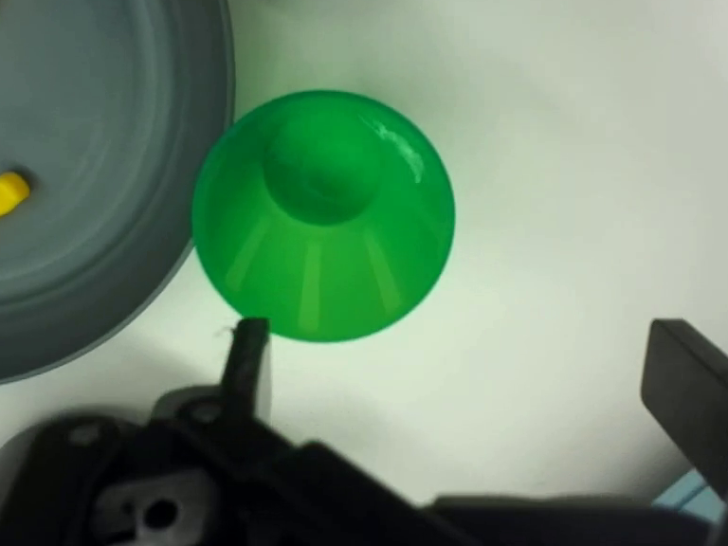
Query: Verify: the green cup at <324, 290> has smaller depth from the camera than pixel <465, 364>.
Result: yes
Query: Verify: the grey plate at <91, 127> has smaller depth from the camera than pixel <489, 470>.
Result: yes
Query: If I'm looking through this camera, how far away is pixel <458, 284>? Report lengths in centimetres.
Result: Close to 29.7 centimetres.
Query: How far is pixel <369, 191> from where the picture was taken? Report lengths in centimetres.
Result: Pixel <369, 191> sits about 23.4 centimetres away.
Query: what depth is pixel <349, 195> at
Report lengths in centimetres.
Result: Maybe 23.6 centimetres.
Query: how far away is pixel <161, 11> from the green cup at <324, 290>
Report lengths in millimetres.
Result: I get 118 millimetres.
